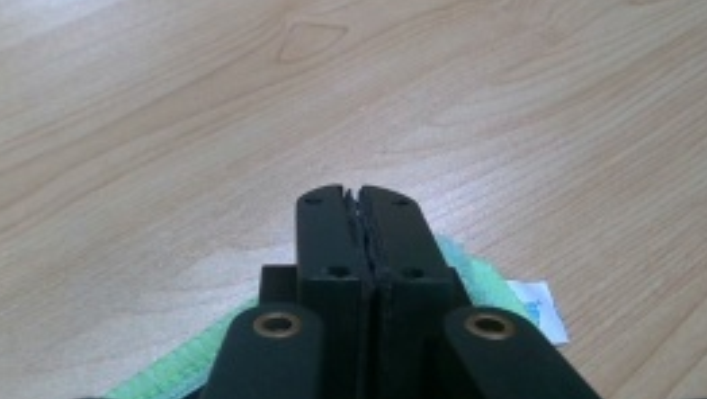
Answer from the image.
**Question:** Compute the depth of the point at (419, 57) in camera coordinates. (in cm)
**Answer:** 22.4 centimetres

**Question:** Work out how far the point at (128, 20) is from the point at (419, 57). (in cm)
**Answer:** 10.6 centimetres

**Question:** What's the z-distance of the point at (128, 20) from the camera in cm?
**Answer:** 20.8 centimetres

**Question:** what is distance of the point at (187, 68) to the camera
(in cm)
**Answer:** 20.2 centimetres

**Question:** Determine the distance from the point at (152, 33) to the point at (71, 262). (in cm)
**Answer:** 8.9 centimetres

**Question:** How far is the point at (255, 341) from me, looking through this camera in cm?
**Answer:** 7.3 centimetres

**Question:** Estimate depth: the point at (627, 281). (in cm)
**Answer:** 19.3 centimetres

